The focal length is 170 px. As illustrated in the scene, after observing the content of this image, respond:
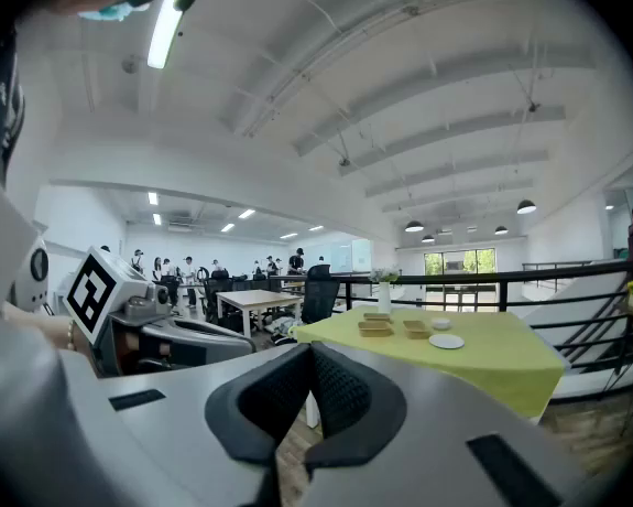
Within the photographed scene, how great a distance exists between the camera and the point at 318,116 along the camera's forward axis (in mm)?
2446

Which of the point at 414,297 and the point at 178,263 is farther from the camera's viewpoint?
the point at 414,297

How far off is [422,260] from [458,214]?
228.6 cm

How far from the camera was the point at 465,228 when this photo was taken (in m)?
5.166

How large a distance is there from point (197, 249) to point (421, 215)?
26.804 ft

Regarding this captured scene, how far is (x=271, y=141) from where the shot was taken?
2.904 meters

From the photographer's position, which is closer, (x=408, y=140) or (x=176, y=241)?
(x=408, y=140)

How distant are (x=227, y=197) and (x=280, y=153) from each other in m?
1.501

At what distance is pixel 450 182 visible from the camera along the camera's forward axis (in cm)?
401.4

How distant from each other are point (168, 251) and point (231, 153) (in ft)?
13.594

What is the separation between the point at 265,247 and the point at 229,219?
63.41 inches

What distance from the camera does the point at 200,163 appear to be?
203.9cm

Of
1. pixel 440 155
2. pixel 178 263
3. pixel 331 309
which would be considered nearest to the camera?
pixel 331 309

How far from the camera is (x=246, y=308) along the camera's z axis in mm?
1588

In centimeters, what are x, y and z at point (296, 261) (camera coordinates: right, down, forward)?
(-59.1, 24.5, 492.5)

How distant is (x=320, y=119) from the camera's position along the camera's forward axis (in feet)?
8.293

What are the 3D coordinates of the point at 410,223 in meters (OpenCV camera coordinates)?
(2.616, -0.859, 4.305)

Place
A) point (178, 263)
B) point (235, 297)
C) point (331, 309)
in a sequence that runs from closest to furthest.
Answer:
1. point (331, 309)
2. point (235, 297)
3. point (178, 263)

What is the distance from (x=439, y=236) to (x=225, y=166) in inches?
295.40

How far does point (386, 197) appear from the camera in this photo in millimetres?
5293

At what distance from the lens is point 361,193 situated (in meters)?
5.296

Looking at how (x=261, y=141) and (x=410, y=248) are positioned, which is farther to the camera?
(x=410, y=248)

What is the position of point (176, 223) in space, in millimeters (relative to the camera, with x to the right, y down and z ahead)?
(-4666, -1055, 4551)
